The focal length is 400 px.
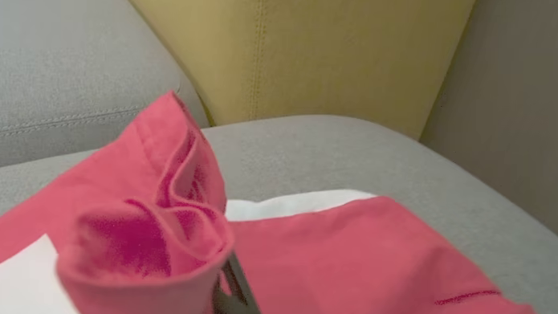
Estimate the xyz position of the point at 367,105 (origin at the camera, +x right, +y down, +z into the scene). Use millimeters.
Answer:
(106, -62, 546)

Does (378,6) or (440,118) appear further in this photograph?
(440,118)

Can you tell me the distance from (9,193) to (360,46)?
0.40m

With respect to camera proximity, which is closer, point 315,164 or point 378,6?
point 315,164

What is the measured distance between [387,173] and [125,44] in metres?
0.41

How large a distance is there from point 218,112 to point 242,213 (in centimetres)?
34.6

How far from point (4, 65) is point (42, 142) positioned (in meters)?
0.13

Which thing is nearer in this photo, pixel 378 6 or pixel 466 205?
pixel 466 205

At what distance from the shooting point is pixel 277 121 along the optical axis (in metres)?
0.40

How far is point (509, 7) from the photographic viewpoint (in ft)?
1.77

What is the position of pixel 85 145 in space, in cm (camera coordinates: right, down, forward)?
(-21.6, -1.6, 42.0)

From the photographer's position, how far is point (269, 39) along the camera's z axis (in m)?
0.46

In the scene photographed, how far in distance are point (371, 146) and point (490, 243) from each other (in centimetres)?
12.7

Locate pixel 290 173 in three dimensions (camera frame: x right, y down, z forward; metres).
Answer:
(0.008, 0.012, 0.304)

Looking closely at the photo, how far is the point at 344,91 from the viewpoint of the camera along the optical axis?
0.52m

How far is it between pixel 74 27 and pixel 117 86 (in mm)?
197

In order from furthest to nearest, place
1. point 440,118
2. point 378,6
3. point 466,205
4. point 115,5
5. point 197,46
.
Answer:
1. point 115,5
2. point 440,118
3. point 197,46
4. point 378,6
5. point 466,205

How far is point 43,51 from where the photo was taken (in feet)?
1.59

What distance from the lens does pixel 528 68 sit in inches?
21.06

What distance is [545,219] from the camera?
53.8 cm

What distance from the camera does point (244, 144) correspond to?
33.5cm

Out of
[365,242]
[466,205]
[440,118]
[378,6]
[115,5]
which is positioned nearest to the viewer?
[365,242]

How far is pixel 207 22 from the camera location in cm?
50.7
